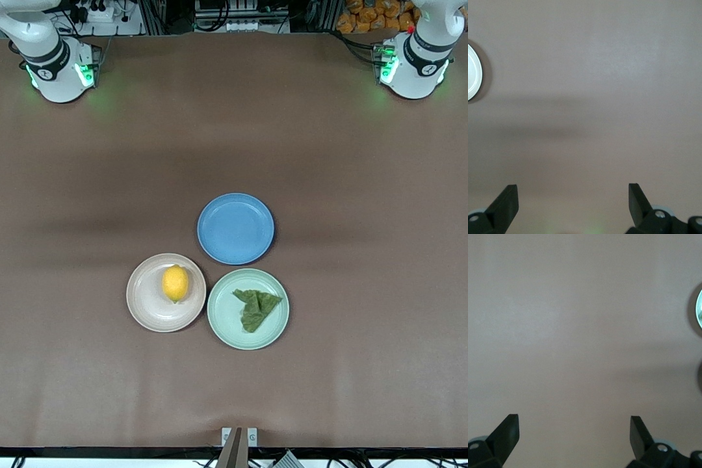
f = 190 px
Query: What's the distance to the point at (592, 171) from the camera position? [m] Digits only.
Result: 0.61
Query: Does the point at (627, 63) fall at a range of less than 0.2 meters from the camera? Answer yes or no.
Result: no
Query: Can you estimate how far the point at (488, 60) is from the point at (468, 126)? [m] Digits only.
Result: 0.22
